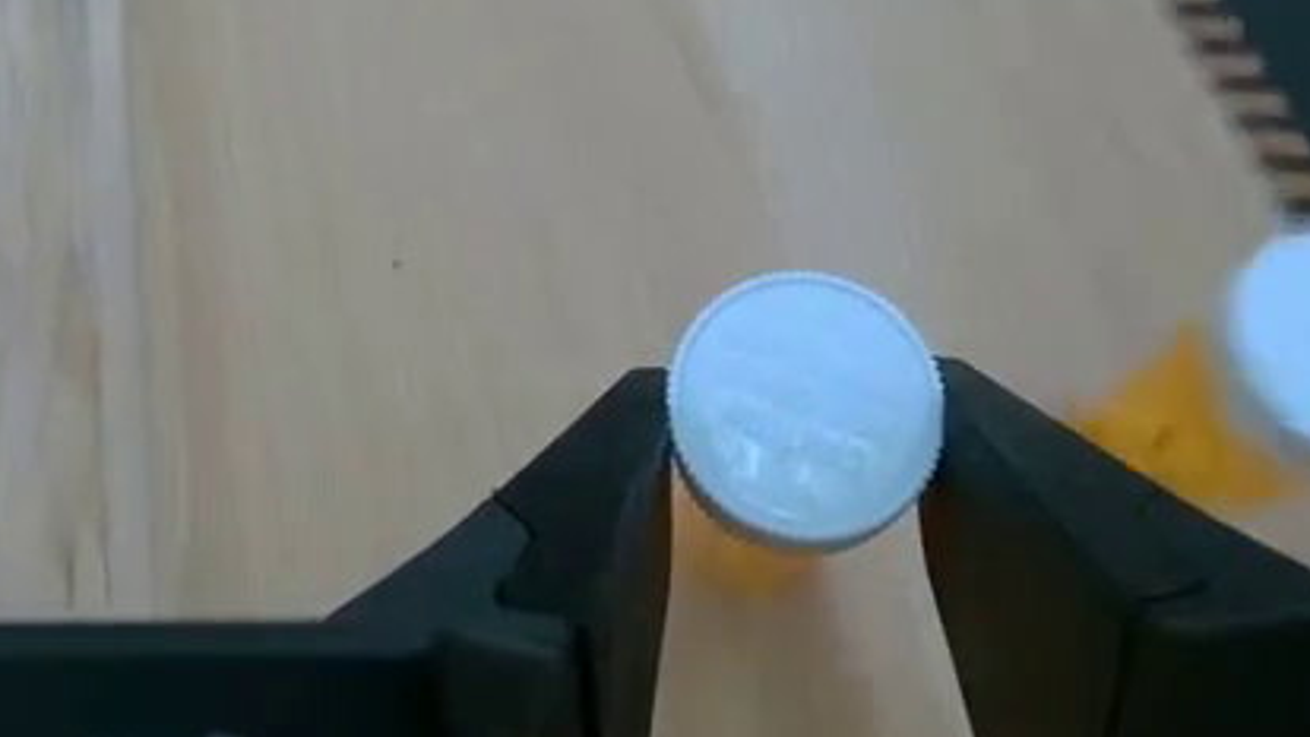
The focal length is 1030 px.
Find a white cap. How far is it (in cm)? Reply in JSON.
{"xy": [808, 393], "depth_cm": 9.3}
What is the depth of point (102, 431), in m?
0.306
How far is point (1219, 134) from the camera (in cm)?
19.0
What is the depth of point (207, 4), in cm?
19.4
